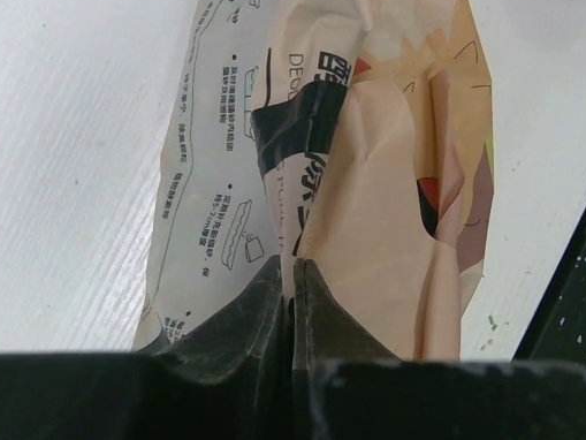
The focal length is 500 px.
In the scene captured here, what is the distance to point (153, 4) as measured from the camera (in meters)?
0.253

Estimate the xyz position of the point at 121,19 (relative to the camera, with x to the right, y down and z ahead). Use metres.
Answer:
(-0.086, -0.101, 0.252)

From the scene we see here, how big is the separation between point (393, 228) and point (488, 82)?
0.220ft

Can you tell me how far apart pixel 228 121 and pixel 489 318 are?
189 mm

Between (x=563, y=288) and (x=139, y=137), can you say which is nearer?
(x=139, y=137)

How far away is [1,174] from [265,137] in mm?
183

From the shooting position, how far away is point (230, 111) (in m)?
0.167

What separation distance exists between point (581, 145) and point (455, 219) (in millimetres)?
151

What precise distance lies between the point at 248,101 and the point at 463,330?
0.184 metres

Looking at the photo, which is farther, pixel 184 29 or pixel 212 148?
pixel 184 29

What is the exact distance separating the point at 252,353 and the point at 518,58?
256 mm

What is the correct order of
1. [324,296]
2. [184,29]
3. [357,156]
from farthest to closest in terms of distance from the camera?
[184,29] → [357,156] → [324,296]

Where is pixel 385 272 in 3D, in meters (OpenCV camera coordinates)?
(0.030, 0.017, 0.161)

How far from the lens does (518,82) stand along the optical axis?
0.885ft

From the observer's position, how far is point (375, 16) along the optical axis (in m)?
0.173

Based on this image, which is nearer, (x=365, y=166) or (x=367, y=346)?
(x=367, y=346)

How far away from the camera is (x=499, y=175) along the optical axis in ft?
0.886

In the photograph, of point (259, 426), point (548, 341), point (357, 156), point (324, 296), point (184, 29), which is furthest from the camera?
point (548, 341)

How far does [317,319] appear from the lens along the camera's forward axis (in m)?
0.095

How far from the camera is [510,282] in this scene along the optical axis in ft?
0.895

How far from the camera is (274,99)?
128 mm

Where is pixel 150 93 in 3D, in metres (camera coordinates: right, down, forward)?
(-0.072, -0.064, 0.255)

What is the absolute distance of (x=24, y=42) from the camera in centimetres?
24.9
